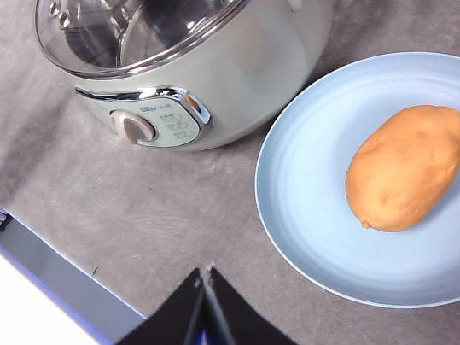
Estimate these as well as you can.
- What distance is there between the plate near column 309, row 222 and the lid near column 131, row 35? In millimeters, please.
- I'd say 273mm.
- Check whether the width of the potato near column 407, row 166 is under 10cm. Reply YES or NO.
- YES.
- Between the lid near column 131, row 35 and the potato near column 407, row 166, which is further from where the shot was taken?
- The lid, I'd say.
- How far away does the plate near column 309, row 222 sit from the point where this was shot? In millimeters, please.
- The camera is 314mm from the plate near column 309, row 222.
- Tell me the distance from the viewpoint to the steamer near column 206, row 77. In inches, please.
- Maybe 11.0in.
